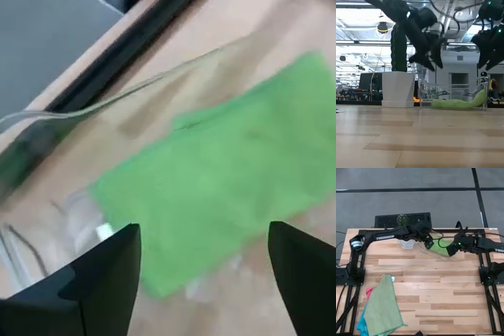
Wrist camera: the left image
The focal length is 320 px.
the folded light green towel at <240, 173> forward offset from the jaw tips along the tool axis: 15.5 centimeters.
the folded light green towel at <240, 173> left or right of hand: Right.
